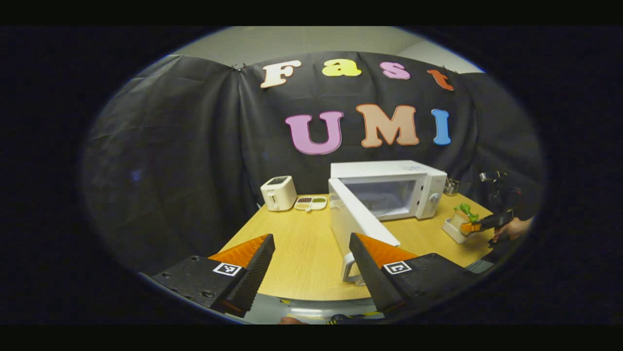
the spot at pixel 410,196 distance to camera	49.8cm
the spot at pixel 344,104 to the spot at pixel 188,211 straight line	98.5cm
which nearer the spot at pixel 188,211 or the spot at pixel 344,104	the spot at pixel 188,211
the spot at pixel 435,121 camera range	63.0cm
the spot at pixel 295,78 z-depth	68.5cm
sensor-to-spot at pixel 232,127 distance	77.0cm
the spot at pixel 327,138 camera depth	77.9cm
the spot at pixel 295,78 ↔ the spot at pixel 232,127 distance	47.4cm
